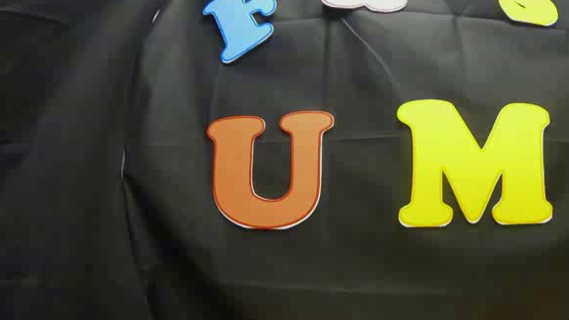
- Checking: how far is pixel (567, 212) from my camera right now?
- 47.3cm
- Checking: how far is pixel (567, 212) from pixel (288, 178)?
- 64.3cm
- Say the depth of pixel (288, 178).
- 69.4cm
